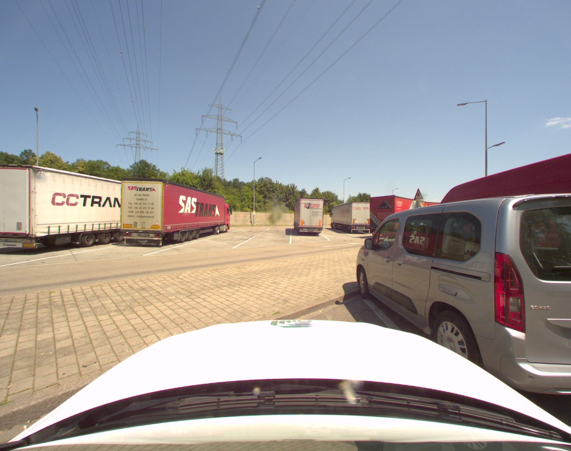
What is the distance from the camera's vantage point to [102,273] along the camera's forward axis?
7664 mm

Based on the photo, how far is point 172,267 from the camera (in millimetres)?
8751

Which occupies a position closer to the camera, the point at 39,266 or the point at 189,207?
the point at 39,266

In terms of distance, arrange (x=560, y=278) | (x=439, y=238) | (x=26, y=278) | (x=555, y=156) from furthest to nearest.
(x=26, y=278) > (x=555, y=156) > (x=439, y=238) > (x=560, y=278)

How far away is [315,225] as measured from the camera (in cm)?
2672

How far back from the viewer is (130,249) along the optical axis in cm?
1421

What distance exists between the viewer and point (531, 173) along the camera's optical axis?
4.30 meters

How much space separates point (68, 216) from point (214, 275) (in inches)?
458

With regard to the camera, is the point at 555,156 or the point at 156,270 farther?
the point at 156,270

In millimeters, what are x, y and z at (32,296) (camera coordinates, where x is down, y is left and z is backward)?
(1298, 4666, -4765)

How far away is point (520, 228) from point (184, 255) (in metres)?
12.5

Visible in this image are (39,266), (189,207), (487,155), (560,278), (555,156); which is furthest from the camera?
(487,155)

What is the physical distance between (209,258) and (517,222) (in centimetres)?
1047

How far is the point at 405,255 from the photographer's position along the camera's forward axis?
11.1 ft

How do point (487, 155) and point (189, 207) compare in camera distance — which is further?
point (487, 155)

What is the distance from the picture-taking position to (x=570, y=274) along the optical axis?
1929mm

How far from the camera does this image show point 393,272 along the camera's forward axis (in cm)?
373

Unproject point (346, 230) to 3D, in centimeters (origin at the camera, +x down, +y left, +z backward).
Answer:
(65, -834, -3521)

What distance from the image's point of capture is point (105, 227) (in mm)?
15971

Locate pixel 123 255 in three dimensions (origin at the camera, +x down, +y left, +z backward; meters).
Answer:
(1.42, 7.79, -12.34)

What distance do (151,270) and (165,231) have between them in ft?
26.3

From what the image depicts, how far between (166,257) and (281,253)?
5.25 m

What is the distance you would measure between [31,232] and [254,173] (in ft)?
125
